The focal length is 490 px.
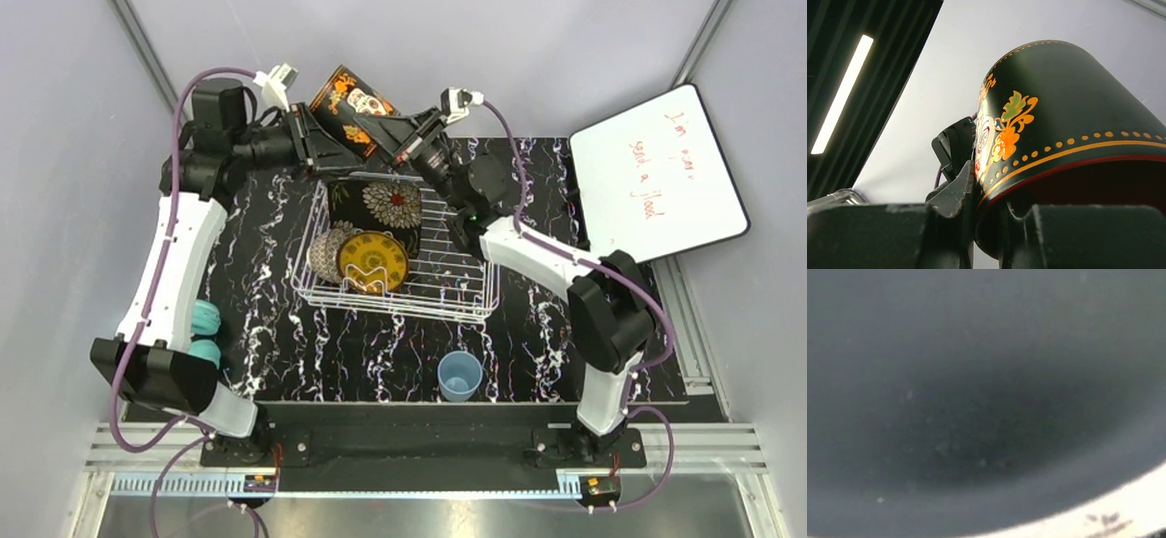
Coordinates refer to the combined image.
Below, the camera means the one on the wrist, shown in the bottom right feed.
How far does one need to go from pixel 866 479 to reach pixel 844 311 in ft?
0.073

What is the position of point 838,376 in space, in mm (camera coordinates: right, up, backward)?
(-19, 4, -63)

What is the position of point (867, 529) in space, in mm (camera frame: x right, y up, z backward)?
(-16, -17, -63)

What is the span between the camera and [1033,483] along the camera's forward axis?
6.7cm

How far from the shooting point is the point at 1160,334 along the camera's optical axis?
2.52 inches

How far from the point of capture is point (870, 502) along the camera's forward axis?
0.209 feet

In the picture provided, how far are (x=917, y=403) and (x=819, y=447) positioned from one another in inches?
0.57

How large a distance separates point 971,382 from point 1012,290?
0.042ft

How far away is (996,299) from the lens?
6.3 centimetres

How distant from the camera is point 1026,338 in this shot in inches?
2.49

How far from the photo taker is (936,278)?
0.063 m

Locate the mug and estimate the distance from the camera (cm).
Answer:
(930, 306), 6.3 cm

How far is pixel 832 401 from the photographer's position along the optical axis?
63 millimetres

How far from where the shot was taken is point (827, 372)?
6.3cm
